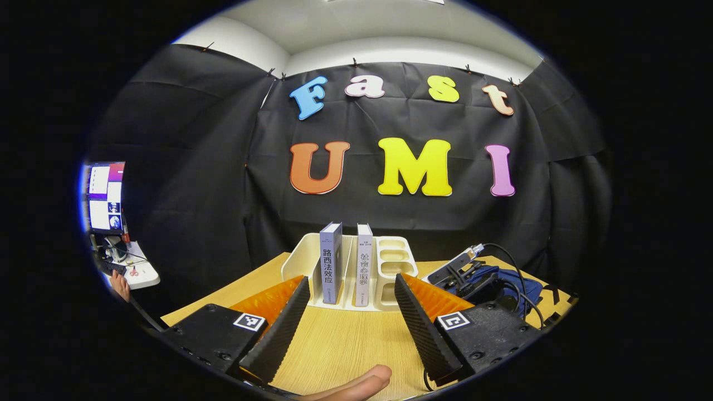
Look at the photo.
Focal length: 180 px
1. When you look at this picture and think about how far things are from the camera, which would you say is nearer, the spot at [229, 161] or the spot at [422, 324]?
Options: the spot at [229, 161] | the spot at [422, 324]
the spot at [422, 324]
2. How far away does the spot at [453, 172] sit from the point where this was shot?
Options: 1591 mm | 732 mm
732 mm
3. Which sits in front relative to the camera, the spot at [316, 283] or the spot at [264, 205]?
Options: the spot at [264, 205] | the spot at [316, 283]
the spot at [316, 283]
